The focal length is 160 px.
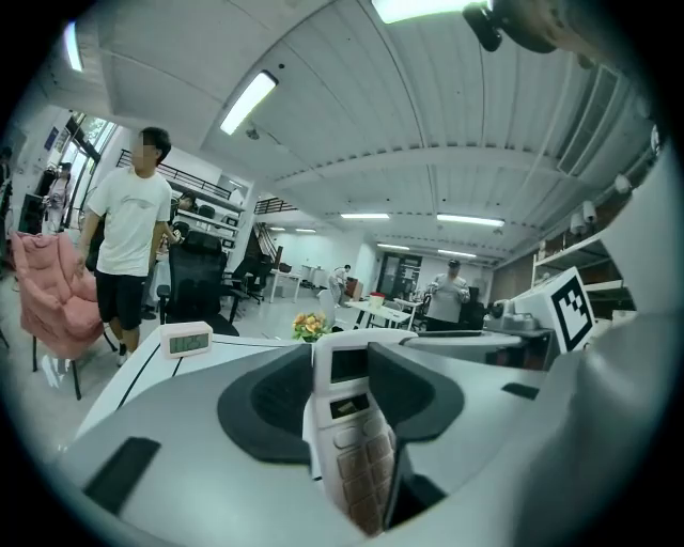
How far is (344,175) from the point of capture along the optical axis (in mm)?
2841

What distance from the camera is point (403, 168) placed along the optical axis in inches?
87.60

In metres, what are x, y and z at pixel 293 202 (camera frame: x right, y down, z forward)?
(-1.309, -1.896, 4.175)

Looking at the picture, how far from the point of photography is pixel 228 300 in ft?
8.967

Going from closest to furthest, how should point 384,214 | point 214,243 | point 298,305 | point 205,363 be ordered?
point 205,363 < point 214,243 < point 384,214 < point 298,305

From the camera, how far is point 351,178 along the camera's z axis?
2914 mm

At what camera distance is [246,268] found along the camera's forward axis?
2.331m

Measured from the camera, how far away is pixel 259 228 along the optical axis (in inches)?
225.95

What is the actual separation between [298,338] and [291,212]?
5.666 metres

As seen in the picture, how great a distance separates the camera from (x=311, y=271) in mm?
5132

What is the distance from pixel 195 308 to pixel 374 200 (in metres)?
3.776

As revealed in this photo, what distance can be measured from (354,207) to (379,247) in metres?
1.753

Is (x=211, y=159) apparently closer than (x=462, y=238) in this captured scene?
Yes

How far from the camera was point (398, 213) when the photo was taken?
391.8 cm

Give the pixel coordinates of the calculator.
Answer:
(351, 439)

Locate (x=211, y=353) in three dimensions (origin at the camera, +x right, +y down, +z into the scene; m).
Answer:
(-0.366, 0.233, 0.353)

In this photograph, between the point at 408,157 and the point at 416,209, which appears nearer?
the point at 408,157

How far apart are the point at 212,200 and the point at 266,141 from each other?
4.723 feet
